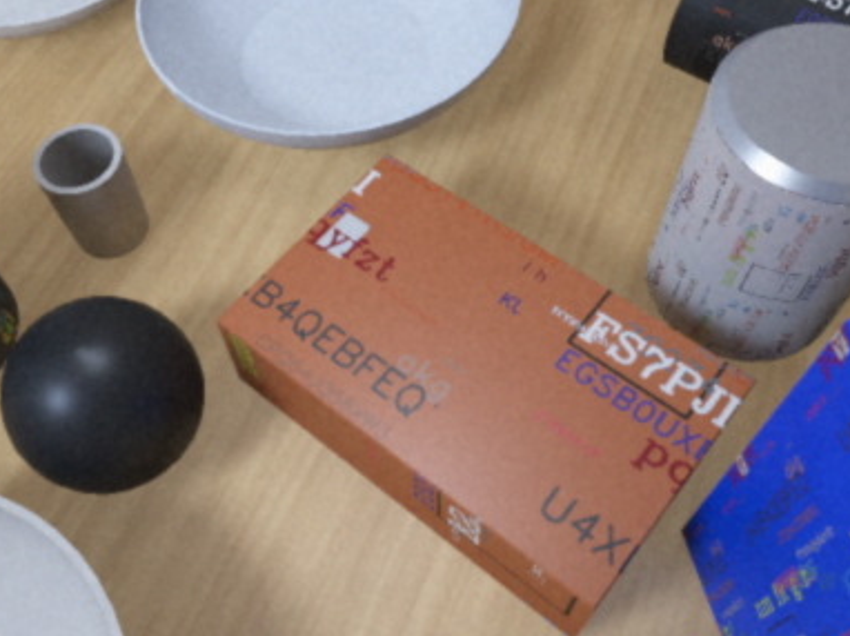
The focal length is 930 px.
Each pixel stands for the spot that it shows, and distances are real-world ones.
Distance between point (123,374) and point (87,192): 4in
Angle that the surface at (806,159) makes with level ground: 0 degrees
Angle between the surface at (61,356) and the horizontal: 8 degrees
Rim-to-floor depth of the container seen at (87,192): 2in
